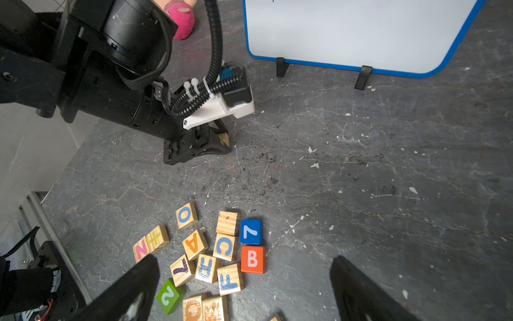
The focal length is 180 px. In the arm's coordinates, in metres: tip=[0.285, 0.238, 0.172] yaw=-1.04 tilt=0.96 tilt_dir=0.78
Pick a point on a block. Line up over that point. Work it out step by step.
Block: pixel (194, 244)
Where the gripper would land: (289, 258)
Offset right in the image ≈ -0.136 m
Offset up in the image ≈ 0.016 m
Image right, in the arm's axes = (cos(yaw), sin(yaw)) = (cos(-1.04), sin(-1.04)) = (0.506, -0.862)
Image up, in the arm's axes = (-sin(yaw), cos(yaw)) = (0.862, 0.506)
Move = offset right · image right + offset up · image up = -0.136 · (0.506, -0.862) + 0.016 · (0.862, 0.506) = (-0.055, 0.125) m
New position = tip + move = (0.285, 0.238) + (-0.055, 0.125) = (0.230, 0.363) m
Distance to move = √((-0.055)² + 0.125²) = 0.137 m
Lined up to begin with (within 0.02 m)? 0.137 ≥ 0.02, so no
